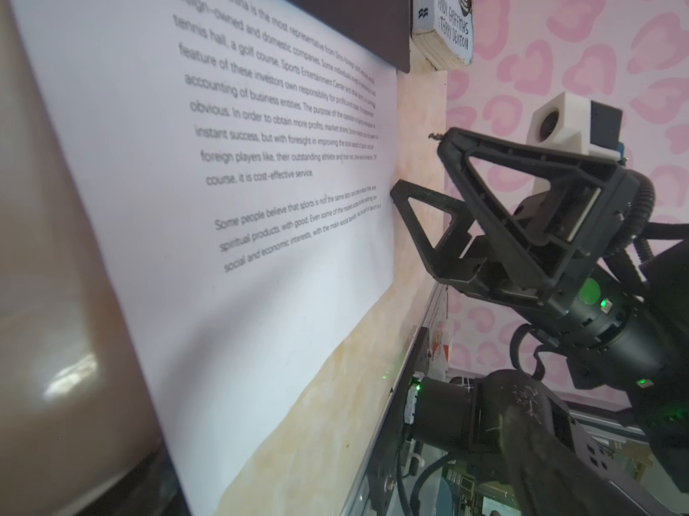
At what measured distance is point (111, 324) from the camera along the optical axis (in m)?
0.072

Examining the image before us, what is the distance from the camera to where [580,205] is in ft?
0.418

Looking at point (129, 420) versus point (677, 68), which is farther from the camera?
point (677, 68)

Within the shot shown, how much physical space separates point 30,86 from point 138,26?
0.089ft

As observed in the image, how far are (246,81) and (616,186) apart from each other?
158 mm

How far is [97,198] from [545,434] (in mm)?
122

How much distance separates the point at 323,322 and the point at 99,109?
0.389 ft

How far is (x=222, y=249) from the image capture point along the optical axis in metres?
0.097

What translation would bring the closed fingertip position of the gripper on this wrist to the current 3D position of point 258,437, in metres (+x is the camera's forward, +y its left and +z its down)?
(0.026, 0.039, 0.018)

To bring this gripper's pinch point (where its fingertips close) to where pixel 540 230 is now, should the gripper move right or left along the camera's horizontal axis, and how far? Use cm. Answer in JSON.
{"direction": "right", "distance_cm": 8.9}

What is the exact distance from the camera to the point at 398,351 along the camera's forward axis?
0.295 metres

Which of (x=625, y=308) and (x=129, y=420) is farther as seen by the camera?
(x=625, y=308)

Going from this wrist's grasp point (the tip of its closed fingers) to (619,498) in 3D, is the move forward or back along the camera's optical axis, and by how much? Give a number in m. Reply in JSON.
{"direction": "back", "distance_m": 0.038}

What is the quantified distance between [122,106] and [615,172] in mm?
180

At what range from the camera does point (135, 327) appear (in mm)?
76

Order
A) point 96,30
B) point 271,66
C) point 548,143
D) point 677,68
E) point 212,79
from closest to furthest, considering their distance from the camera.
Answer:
1. point 96,30
2. point 212,79
3. point 271,66
4. point 548,143
5. point 677,68

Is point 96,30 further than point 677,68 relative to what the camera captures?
No

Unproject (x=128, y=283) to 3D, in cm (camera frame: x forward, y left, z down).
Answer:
(7.4, 5.3, 0.6)

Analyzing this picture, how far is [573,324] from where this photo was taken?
0.562ft

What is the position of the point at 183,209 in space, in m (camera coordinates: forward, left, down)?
(0.084, 0.045, -0.013)

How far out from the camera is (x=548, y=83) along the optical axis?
41.6 cm

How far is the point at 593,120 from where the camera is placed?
180 mm

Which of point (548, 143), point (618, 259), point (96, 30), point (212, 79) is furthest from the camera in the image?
point (548, 143)

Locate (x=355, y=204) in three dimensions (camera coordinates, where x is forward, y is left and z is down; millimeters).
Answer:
(178, -7, -31)

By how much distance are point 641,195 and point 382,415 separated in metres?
0.238

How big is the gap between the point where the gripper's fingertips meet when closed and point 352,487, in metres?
0.161

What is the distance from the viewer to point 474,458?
25.0cm
